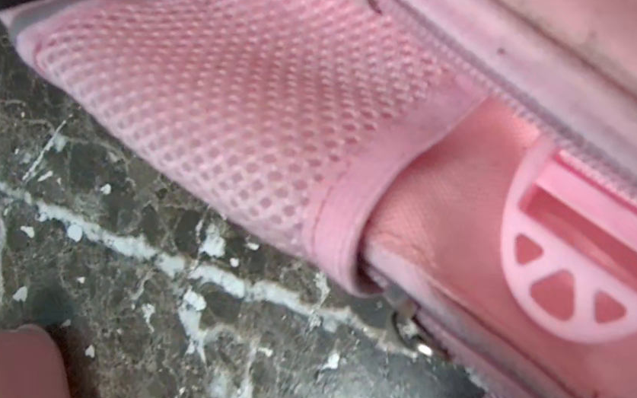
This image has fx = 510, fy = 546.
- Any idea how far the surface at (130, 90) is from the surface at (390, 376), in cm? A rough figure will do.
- approximately 9 centimeters
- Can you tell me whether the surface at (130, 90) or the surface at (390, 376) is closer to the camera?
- the surface at (130, 90)
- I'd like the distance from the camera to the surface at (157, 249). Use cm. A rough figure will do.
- approximately 19 centimeters
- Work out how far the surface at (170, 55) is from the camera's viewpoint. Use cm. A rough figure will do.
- approximately 11 centimeters
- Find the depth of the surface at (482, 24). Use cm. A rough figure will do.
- approximately 8 centimeters
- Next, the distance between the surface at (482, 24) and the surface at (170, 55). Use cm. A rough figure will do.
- approximately 6 centimeters
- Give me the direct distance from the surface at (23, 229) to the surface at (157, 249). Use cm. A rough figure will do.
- approximately 7 centimeters
